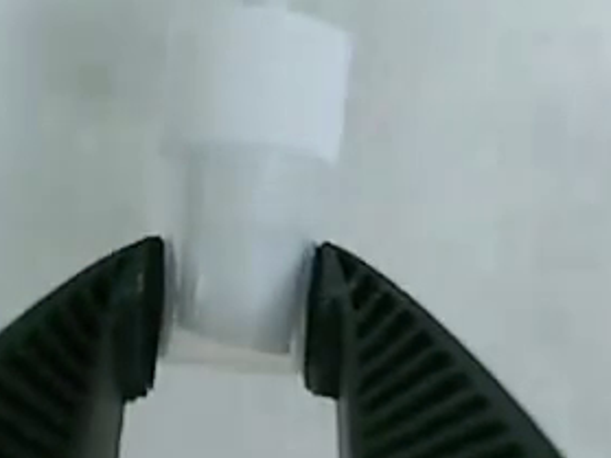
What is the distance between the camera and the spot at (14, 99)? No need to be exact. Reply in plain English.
Estimated at 16 cm.
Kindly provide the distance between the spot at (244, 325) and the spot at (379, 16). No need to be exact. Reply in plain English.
6 cm
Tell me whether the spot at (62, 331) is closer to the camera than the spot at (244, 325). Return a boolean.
True
